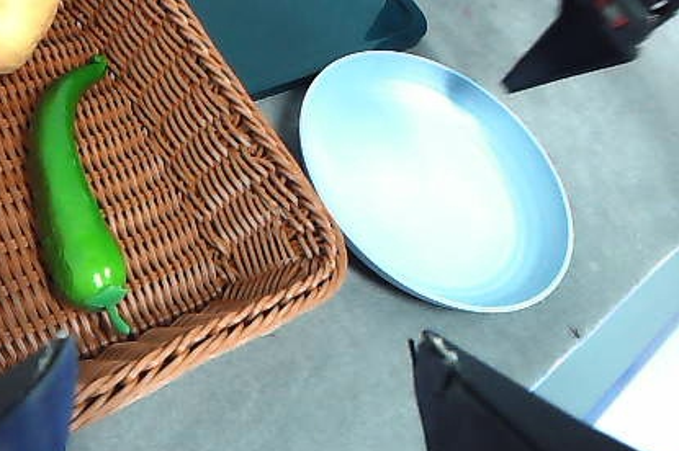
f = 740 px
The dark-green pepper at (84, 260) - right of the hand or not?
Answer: no
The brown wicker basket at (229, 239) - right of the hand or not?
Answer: no
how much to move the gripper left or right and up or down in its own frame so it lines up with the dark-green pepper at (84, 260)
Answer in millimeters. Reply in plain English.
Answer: Aligning the claw with the dark-green pepper at (84, 260) in the gripper's own frame takes 71 mm left and 62 mm down.
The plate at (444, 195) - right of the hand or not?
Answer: yes
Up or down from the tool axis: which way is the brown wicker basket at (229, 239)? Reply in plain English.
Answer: In the gripper's own frame, the vertical direction toward the brown wicker basket at (229, 239) is down.
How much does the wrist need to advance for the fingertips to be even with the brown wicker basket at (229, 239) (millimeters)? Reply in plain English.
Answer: In the gripper's forward direction, the gap from the tips to the brown wicker basket at (229, 239) measures 252 mm.
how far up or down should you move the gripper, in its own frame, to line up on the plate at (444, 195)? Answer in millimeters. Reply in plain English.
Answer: In the tool frame, the vertical correction needed to align with the plate at (444, 195) is 93 mm down.
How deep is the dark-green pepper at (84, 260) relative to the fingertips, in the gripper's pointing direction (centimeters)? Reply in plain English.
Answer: Ignoring sideways offset, the dark-green pepper at (84, 260) is ahead of the fingertips along the gripper's pointing direction by 18.6 cm.
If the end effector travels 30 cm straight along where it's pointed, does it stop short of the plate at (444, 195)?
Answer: yes
